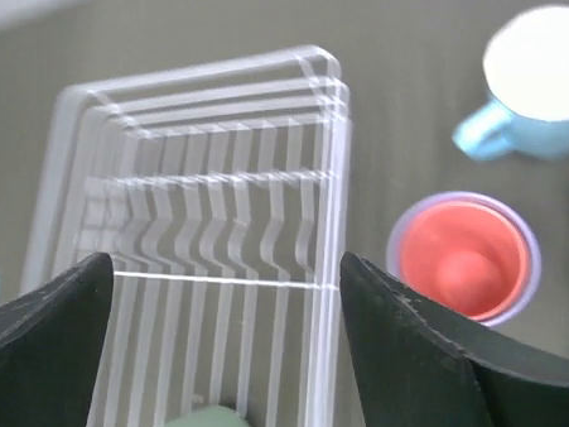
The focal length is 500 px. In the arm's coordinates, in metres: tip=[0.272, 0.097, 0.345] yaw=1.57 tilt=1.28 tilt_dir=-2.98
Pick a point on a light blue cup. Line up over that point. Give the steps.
Light blue cup: at (557, 65)
Where the gripper would land: (404, 340)
Error right in the image ~ 0.139 m
Error up in the image ~ 0.168 m
Image right, in the arm's axes = (cos(yaw), sin(yaw)) = (cos(1.57), sin(1.57)) = (0.001, 1.000)
Image up, in the arm's axes = (-sin(yaw), cos(yaw)) = (-1.000, 0.001)
Move = error right * image right + error up * image up = 0.139 * (0.001, 1.000) + 0.168 * (-1.000, 0.001) = (-0.168, 0.139) m
Goal = tip + move = (0.272, 0.097) + (-0.168, 0.139) = (0.104, 0.236) m
Distance to move = sqrt((-0.168)**2 + 0.139**2) = 0.218 m
Lined up before moving (within 0.02 m)? 0.218 >= 0.02, so no
